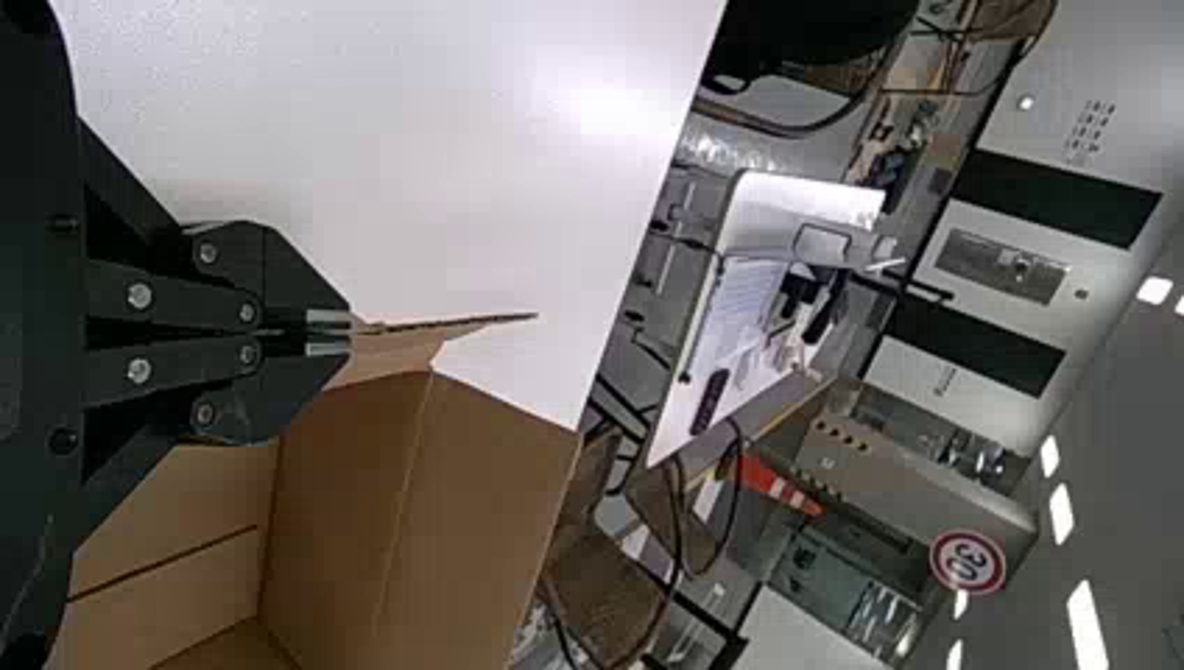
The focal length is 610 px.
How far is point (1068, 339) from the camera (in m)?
7.891
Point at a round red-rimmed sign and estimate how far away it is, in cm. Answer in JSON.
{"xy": [967, 562], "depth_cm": 413.5}
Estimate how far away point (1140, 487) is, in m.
4.621
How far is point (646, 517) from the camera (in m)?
2.053
